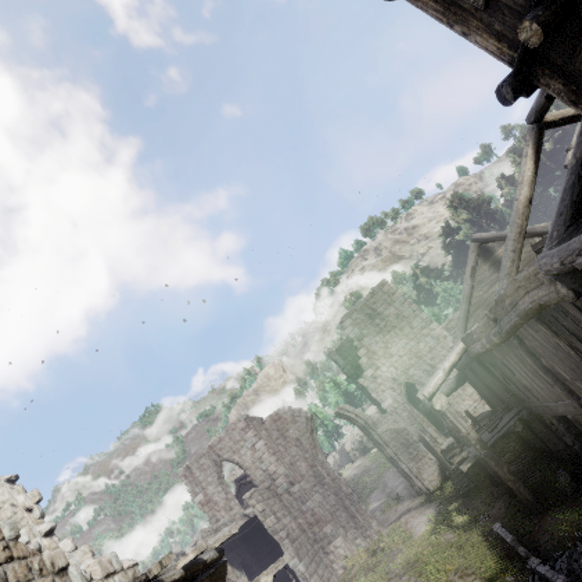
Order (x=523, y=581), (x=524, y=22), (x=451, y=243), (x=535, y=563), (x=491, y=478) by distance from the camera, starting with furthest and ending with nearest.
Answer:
(x=451, y=243) > (x=491, y=478) > (x=523, y=581) > (x=535, y=563) > (x=524, y=22)

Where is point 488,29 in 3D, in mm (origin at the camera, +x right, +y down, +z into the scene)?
(2477, -3339, 6261)

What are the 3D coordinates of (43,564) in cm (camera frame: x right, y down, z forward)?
(-458, 506, 743)

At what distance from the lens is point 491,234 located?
2165 centimetres

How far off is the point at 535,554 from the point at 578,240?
34.6 ft

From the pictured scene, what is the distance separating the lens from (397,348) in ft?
95.2

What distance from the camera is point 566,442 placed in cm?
1545

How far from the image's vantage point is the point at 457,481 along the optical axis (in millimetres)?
21559

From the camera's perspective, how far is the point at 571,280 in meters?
7.88

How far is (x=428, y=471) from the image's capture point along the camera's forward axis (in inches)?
1038

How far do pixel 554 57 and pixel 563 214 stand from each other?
3.35m

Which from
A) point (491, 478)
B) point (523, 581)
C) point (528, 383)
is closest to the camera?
point (523, 581)

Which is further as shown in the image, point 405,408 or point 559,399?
point 405,408

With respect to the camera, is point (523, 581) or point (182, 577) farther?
point (523, 581)

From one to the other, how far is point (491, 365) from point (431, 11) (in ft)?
40.5

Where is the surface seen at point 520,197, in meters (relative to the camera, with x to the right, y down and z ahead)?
(6.16, -2.50, 13.20)

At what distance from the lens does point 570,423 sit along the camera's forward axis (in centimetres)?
1411

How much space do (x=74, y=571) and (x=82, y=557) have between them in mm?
2589

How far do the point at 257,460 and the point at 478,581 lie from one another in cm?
1619

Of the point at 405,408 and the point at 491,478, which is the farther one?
the point at 405,408

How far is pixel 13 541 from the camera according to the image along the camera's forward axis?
7193 millimetres

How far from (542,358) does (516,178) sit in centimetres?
8098

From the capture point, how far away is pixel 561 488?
49.8 ft
